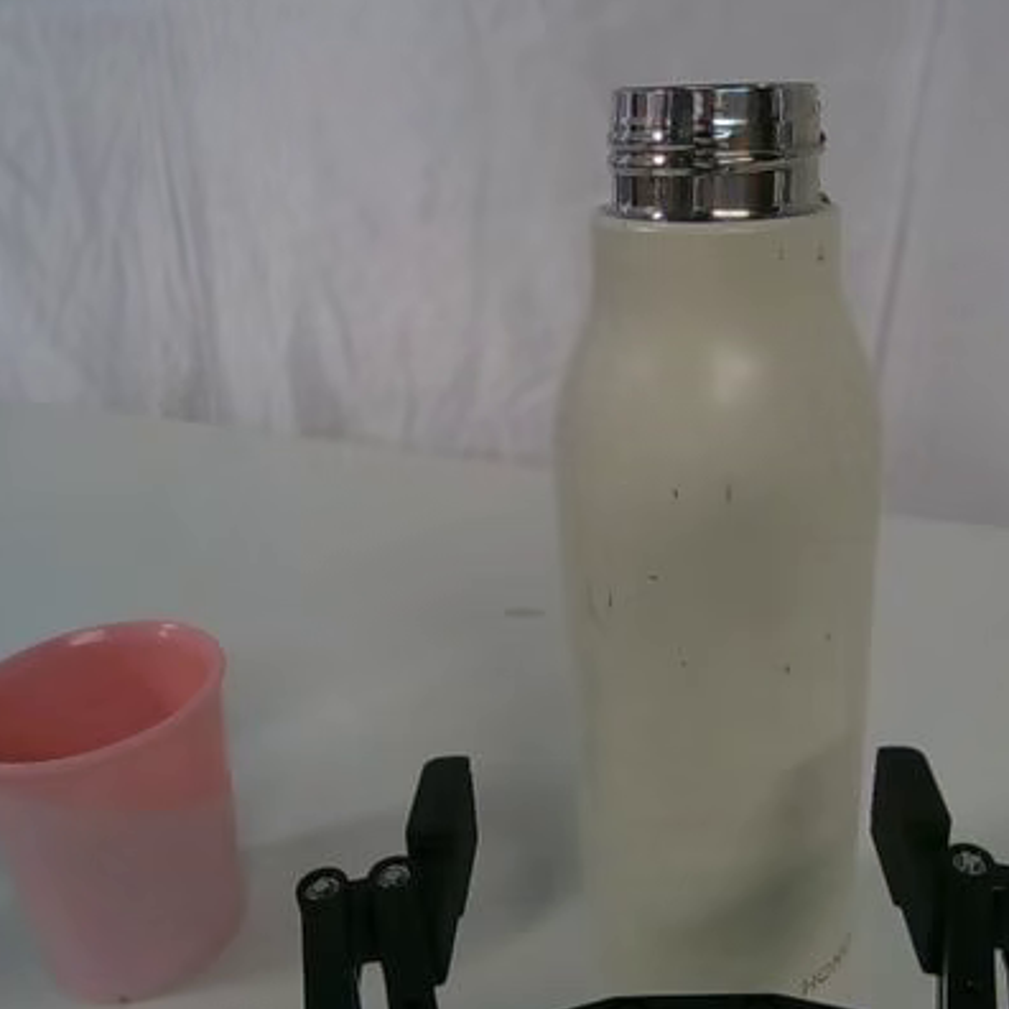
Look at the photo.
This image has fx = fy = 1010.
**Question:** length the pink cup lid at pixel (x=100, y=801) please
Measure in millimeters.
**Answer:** About 102 mm, I think.

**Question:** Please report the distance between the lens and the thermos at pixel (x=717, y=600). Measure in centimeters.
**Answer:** Somewhere near 16.9 cm.

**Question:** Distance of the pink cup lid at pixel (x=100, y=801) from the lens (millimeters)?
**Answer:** I'd say 239 mm.

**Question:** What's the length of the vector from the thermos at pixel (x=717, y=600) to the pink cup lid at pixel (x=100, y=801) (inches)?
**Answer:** It's about 6.7 in.

